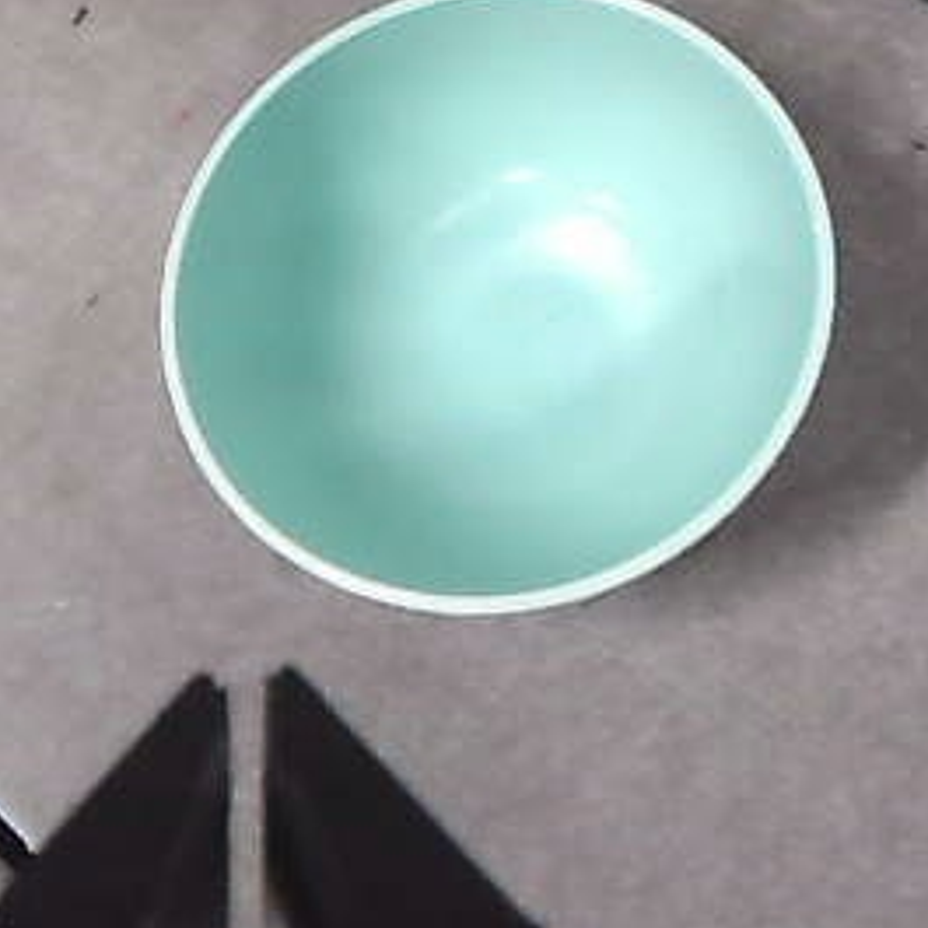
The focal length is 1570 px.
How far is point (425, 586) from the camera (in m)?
0.29
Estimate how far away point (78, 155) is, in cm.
38.7
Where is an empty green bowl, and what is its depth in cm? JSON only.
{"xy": [499, 299], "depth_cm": 33.8}
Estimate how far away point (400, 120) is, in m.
0.33
